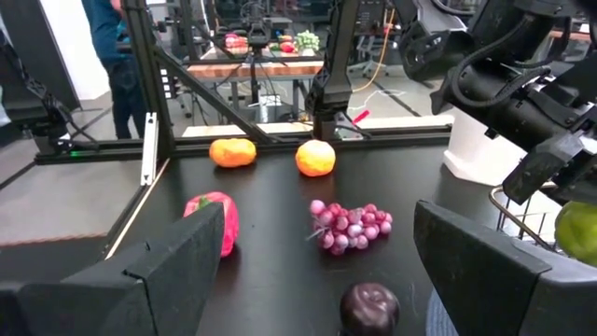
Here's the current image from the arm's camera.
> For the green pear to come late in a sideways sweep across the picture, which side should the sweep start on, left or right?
left
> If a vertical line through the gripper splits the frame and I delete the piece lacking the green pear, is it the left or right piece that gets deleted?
left
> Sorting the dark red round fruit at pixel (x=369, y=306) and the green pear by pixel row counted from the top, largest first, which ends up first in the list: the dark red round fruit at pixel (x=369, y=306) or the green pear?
the dark red round fruit
